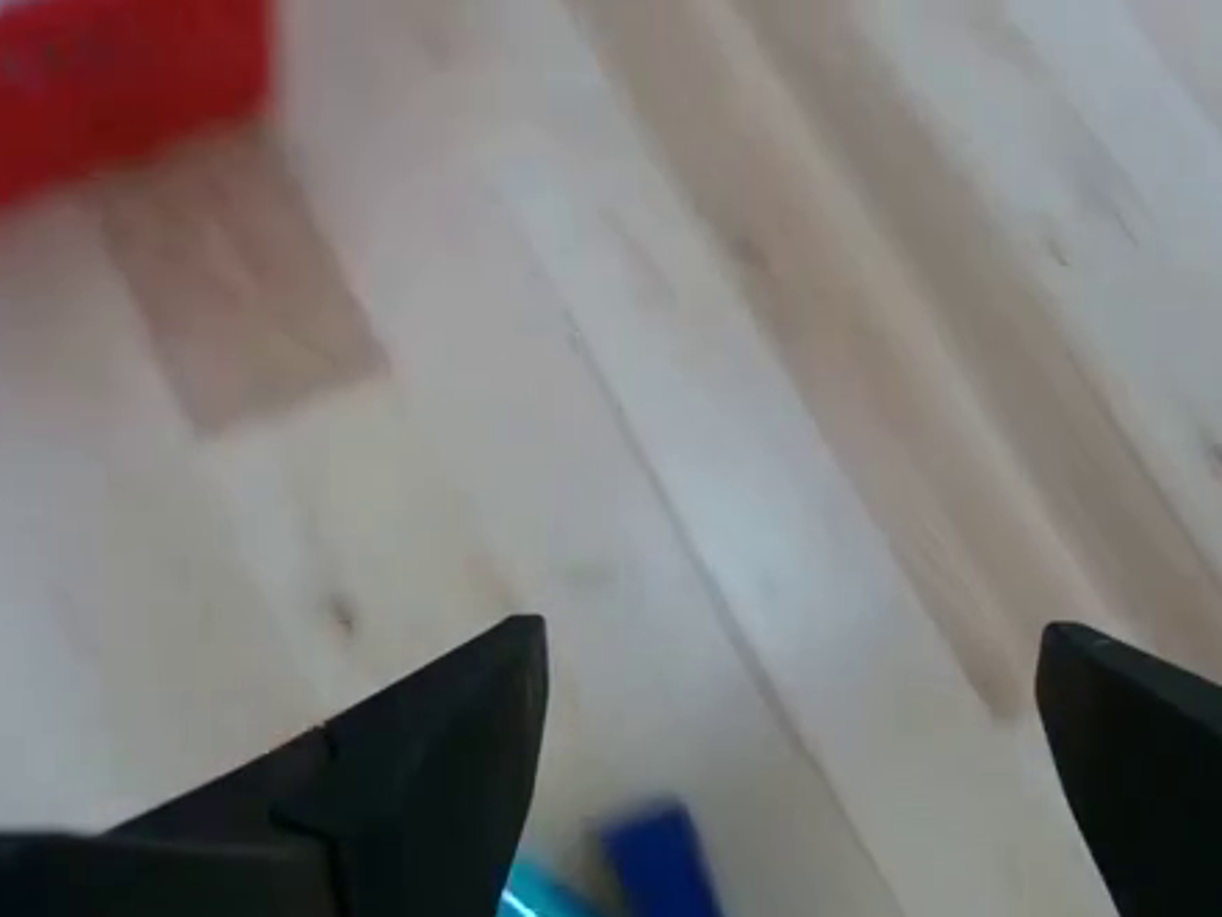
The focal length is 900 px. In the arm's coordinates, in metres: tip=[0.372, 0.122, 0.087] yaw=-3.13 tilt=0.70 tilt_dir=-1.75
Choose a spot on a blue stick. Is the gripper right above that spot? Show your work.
Blue stick: at (669, 893)
Where the gripper would land: (691, 725)
Gap right in the image ≈ -0.007 m
Gap up in the image ≈ -0.032 m
Image right, in the arm's axes = (cos(yaw), sin(yaw)) = (cos(-3.13), sin(-3.13)) = (-1.000, -0.012)
Image up, in the arm's axes = (-sin(yaw), cos(yaw)) = (0.012, -1.000)
Move = gap right * image right + gap up * image up = -0.007 * (-1.000, -0.012) + (-0.032) * (0.012, -1.000) = (0.007, 0.032) m
New position = tip + move = (0.372, 0.122) + (0.007, 0.032) = (0.379, 0.154) m
Distance to move = sqrt(0.007^2 + 0.032^2) = 0.033 m
Lined up (within 0.02 m)? 0.033 >= 0.02, so no
